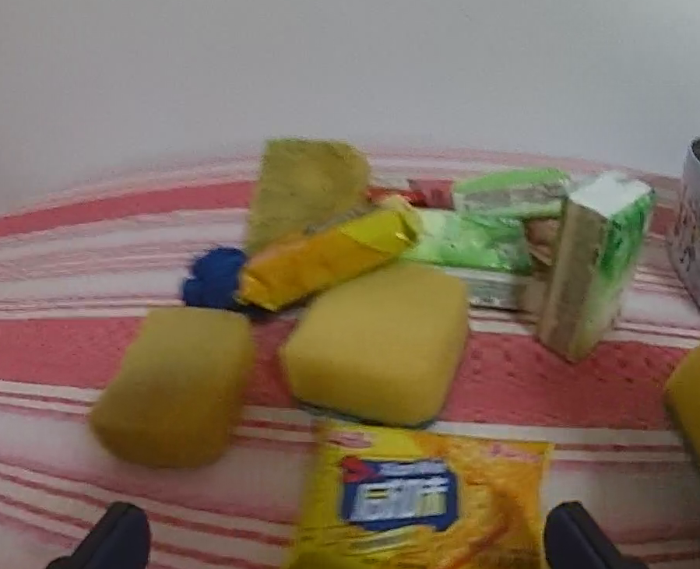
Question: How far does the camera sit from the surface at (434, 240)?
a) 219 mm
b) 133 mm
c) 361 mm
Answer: a

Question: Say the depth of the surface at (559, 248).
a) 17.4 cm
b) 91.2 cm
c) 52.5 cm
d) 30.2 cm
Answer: a

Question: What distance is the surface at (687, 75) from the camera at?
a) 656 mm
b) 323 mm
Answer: b

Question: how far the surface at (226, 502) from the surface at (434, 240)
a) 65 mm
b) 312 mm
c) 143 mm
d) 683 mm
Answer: c

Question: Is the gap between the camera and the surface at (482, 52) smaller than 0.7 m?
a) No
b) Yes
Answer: b

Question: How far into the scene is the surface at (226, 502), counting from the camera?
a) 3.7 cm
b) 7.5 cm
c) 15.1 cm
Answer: c

